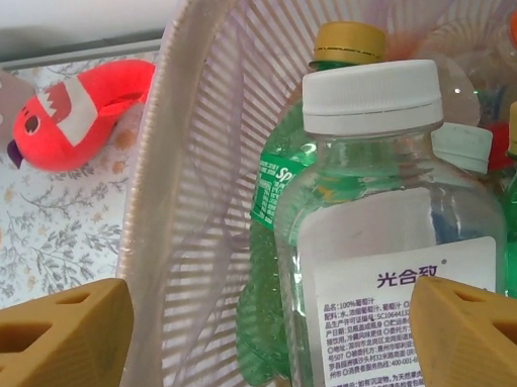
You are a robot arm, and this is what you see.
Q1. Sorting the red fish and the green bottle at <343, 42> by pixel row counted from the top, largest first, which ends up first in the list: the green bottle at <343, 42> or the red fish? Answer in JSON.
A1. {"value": "the red fish"}

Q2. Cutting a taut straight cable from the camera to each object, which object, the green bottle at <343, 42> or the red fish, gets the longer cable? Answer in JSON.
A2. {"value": "the red fish"}

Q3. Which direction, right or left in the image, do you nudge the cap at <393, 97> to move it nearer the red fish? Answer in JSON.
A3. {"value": "left"}

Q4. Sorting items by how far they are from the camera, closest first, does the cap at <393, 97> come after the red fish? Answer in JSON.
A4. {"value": "no"}

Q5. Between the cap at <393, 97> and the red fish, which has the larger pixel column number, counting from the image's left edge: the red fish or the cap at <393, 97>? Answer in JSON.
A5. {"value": "the cap"}

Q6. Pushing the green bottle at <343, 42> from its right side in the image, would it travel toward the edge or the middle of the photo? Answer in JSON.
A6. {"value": "the middle"}

